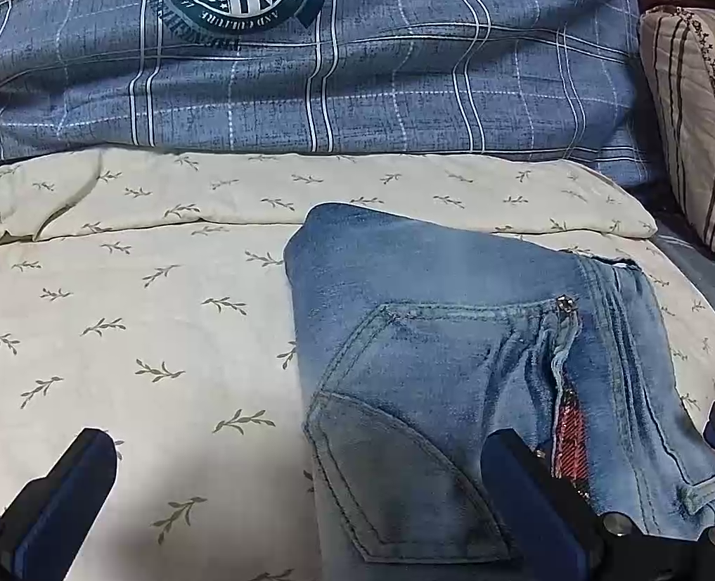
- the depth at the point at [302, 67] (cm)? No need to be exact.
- 34 cm or so.
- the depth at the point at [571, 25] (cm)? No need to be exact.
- 42 cm or so.
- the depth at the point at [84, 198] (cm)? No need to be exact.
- 30 cm or so.
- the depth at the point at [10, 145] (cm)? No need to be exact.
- 28 cm or so.
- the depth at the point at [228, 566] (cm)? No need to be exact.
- 14 cm or so.
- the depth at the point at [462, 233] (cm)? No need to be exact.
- 21 cm or so.
